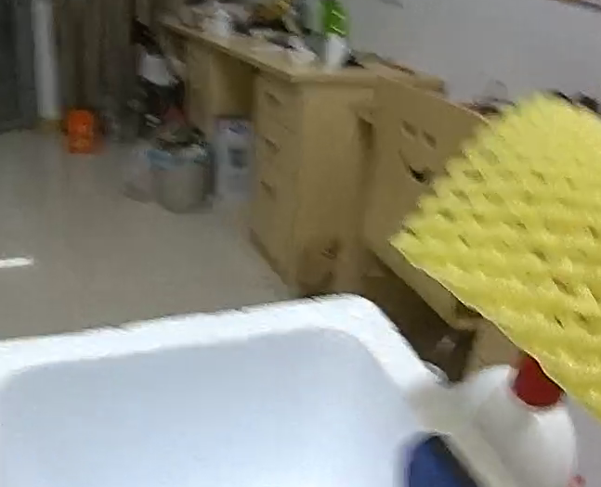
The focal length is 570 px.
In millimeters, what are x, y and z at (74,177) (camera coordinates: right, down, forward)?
(-1127, -344, 2720)

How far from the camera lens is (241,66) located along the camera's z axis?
95.28 inches

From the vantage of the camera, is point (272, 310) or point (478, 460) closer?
point (478, 460)

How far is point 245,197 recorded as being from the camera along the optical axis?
259.1 cm

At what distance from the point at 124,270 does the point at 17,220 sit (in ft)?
2.159

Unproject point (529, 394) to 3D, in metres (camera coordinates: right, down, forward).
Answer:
(0.101, 0.062, 0.227)

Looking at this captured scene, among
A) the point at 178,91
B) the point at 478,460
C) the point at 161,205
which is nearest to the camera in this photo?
the point at 478,460

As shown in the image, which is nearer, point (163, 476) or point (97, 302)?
point (163, 476)

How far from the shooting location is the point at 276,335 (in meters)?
0.232

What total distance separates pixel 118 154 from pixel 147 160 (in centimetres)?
77.2

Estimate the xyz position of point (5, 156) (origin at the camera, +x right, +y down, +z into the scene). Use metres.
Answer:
(-1.660, -0.523, 2.929)

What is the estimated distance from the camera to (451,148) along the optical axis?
1.048m

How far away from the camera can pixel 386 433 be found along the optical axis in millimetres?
209

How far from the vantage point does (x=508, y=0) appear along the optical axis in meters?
1.556

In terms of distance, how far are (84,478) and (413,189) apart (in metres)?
1.041

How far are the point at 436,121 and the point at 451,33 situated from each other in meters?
0.934

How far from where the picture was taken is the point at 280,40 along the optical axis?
227.6 centimetres

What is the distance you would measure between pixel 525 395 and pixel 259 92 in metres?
1.849

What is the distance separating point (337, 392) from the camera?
0.237m

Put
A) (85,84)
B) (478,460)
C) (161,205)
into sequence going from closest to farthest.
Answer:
(478,460), (161,205), (85,84)

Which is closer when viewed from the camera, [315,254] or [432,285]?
[432,285]

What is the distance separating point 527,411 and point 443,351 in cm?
107.9

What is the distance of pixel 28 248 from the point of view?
6.688 ft
